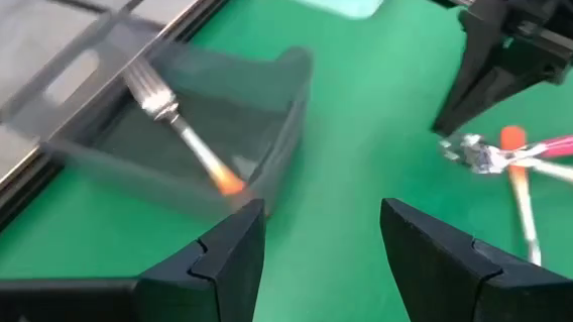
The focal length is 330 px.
direct distance the surface at (x=245, y=64)–the surface at (x=356, y=190): 14.6 cm
far object the surface at (x=32, y=152) vs the surface at (x=564, y=4): the surface at (x=32, y=152)
the surface at (x=121, y=6)-the surface at (x=356, y=190) closer to camera: the surface at (x=356, y=190)
depth of the surface at (x=35, y=157): 28.9 cm
measured depth of the surface at (x=283, y=20): 40.3 cm
the surface at (x=245, y=64) range from camera: 28.8 cm
